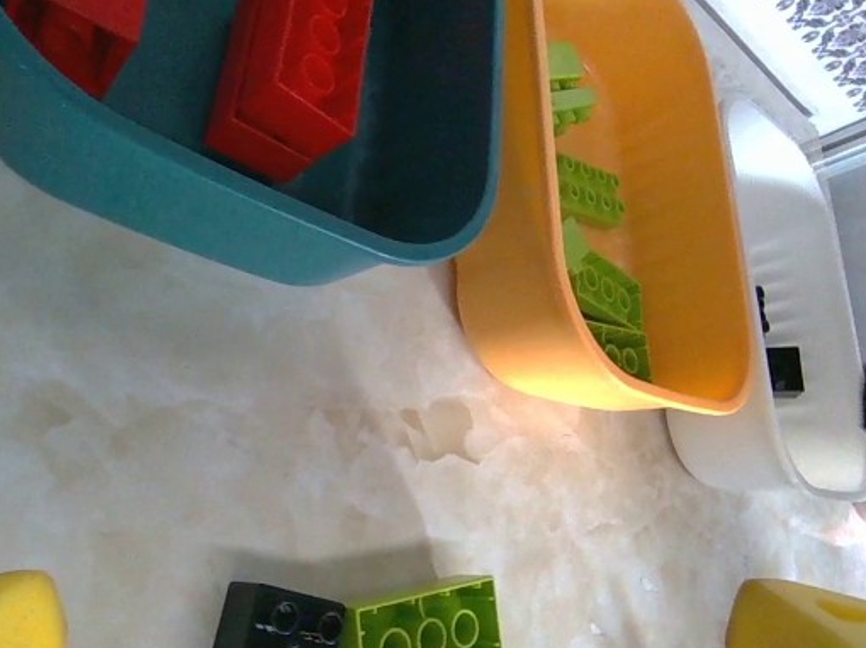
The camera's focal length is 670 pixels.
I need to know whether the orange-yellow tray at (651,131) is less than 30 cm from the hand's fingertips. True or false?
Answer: False
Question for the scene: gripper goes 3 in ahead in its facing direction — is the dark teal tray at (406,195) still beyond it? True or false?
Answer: True
